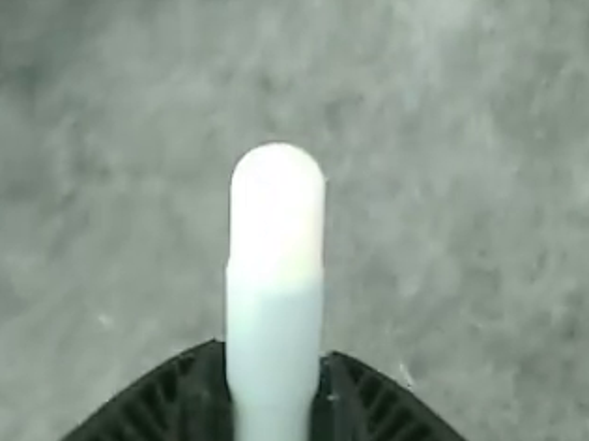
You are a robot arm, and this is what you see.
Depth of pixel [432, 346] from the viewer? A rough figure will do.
approximately 24 cm
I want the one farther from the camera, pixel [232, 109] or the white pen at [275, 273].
pixel [232, 109]
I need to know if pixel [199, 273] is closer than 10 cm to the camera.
no
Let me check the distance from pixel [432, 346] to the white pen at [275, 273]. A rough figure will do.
approximately 13 cm
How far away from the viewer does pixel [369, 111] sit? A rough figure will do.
approximately 22 cm
